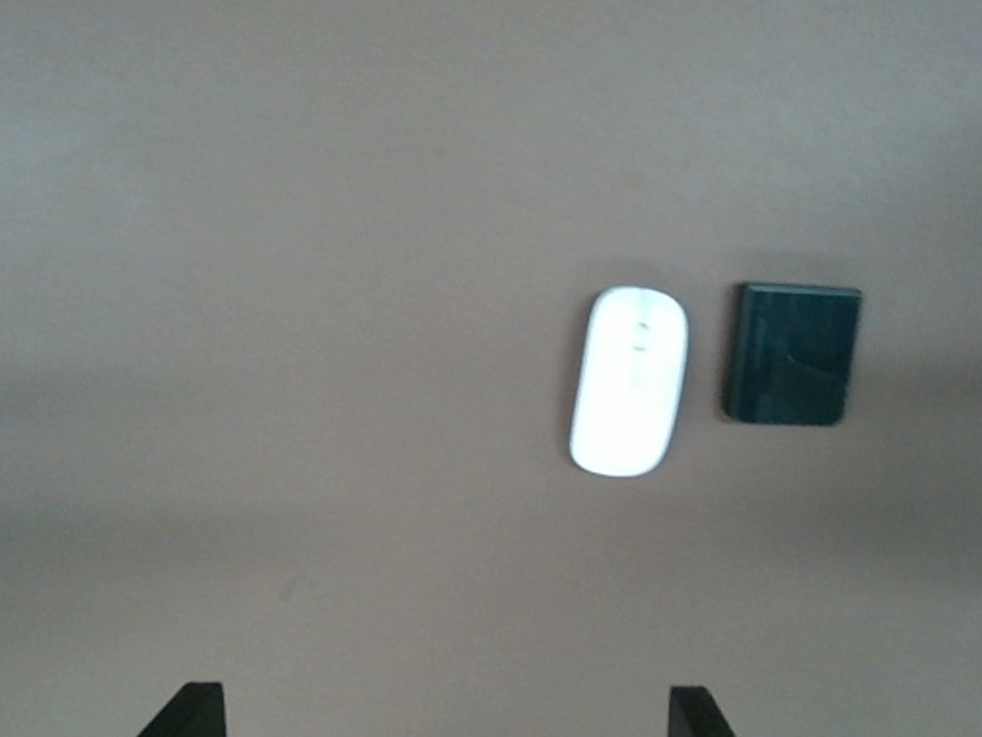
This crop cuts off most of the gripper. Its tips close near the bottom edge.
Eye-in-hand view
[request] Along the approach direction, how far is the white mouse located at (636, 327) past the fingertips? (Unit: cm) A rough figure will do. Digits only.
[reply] 27
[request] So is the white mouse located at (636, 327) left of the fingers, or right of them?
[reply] right
